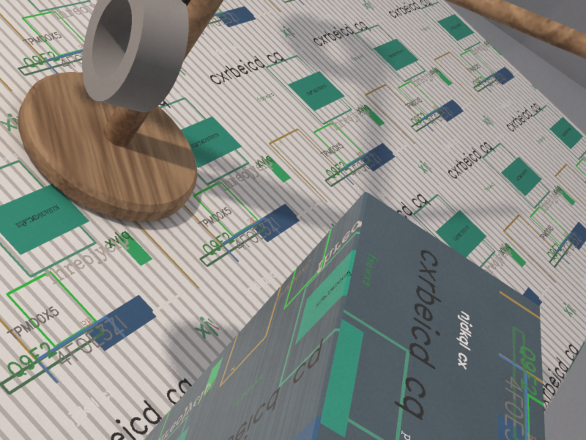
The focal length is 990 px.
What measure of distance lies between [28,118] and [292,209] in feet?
0.600

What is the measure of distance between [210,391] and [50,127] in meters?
0.268

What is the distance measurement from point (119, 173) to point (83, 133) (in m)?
0.031

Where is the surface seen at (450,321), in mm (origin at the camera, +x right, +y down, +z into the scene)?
(42, 27, 262)

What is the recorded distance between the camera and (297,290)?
286 millimetres

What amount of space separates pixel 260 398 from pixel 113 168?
1.006 feet

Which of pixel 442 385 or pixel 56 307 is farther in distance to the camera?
pixel 56 307

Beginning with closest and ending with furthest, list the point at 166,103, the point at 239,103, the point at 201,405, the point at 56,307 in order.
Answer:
the point at 201,405 < the point at 56,307 < the point at 166,103 < the point at 239,103

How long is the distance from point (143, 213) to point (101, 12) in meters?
0.168

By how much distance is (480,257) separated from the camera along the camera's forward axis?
73.0cm

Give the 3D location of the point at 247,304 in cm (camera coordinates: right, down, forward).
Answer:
(-2.5, 4.7, 55.1)

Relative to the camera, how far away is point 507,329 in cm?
27.5

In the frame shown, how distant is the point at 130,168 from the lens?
54.8cm

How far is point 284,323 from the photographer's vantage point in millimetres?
278

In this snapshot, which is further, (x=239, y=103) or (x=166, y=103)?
(x=239, y=103)

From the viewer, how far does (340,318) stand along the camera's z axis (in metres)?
0.237

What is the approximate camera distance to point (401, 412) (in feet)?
0.743

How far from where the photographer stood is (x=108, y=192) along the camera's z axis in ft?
1.722

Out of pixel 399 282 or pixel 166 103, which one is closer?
pixel 399 282

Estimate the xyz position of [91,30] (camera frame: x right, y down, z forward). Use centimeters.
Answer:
(-8.0, -7.5, 39.2)

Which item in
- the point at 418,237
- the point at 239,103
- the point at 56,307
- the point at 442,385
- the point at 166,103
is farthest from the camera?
the point at 239,103

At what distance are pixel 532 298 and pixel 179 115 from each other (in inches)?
11.70

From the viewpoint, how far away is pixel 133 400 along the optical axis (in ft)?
1.513
